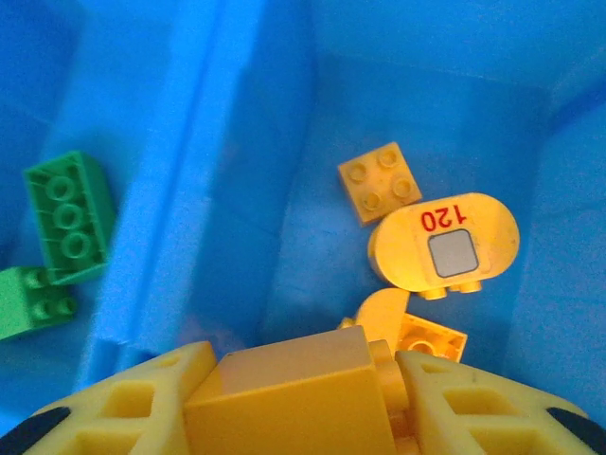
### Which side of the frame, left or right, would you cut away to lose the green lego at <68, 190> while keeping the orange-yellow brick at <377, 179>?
Left

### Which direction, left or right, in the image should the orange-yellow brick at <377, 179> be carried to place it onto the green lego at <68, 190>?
Left

